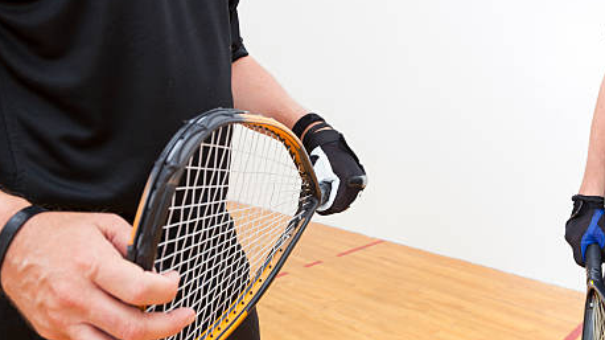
Q: What depth does the camera see the racket frame @ (x=160, y=212) at in mm? Use a full sentence.
A: The distance from the camera to the racket frame @ (x=160, y=212) is 529mm.
Q: Which of these two is further from the camera: the black wristband @ (x=7, y=242), the black glove @ (x=332, y=163)? Use a full sentence.
A: Of the black wristband @ (x=7, y=242) and the black glove @ (x=332, y=163), the one sitting further away is the black glove.
Q: I'd like the distance from the camera to the point at (x=159, y=123). Report lengths in mm. Use a full sentence.
A: From the viewpoint of this photo, the point at (x=159, y=123) is 707mm away.
Q: is the point at (x=90, y=265) closer than 300mm to the camera
A: No.
Q: distance between the racket frame @ (x=160, y=212) and the black wristband @ (x=7, y=242) in mm? Use a full sentence.
A: Measured in 3D, the distance from the racket frame @ (x=160, y=212) to the black wristband @ (x=7, y=242) is 105mm.
Q: Can you tell how far the point at (x=16, y=15) is from the camera in mm? Use a full sentence.
A: The z-distance from the camera to the point at (x=16, y=15) is 640mm.
Q: Camera-to-point at (x=66, y=123) range in mm? Use a full sentence.
A: The point at (x=66, y=123) appears at a camera distance of 668mm.
